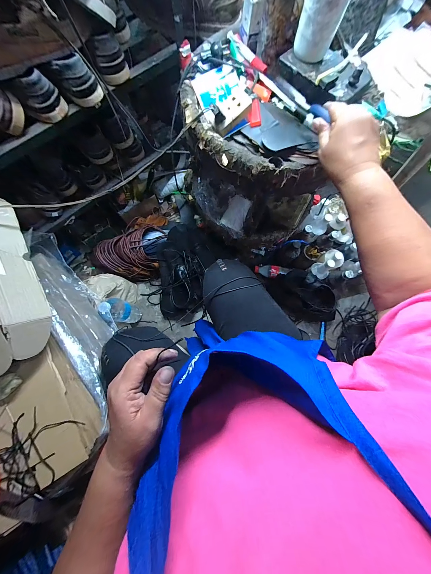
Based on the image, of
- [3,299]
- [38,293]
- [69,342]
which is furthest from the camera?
[69,342]

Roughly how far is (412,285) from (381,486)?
8.79 inches

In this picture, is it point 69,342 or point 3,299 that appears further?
point 69,342

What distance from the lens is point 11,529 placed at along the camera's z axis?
1.053 ft

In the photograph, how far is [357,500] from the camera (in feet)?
0.44

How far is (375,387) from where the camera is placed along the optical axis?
185 millimetres

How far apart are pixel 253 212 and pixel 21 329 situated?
0.51 metres

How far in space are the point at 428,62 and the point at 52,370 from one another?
140.0cm

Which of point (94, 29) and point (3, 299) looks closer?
point (3, 299)

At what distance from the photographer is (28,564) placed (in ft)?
1.15

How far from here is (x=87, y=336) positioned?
48.0cm

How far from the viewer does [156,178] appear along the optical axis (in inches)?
33.71

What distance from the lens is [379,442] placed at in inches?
5.53

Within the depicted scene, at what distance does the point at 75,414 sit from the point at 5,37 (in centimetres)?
67.4

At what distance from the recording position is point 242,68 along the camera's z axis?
427mm

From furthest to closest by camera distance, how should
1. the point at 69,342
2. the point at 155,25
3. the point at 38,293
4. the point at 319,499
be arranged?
the point at 155,25 → the point at 69,342 → the point at 38,293 → the point at 319,499

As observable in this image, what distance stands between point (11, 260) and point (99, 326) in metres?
0.27

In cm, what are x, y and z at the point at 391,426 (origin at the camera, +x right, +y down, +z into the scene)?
(12.5, 9.9, 14.6)

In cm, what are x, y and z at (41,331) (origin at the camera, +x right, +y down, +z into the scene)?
(-30.4, 7.8, 35.9)

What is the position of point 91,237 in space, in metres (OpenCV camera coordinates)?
(-0.480, -0.191, 0.796)

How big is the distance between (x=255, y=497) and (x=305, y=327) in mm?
777

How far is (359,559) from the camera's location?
11.9cm

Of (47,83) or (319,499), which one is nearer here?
(319,499)
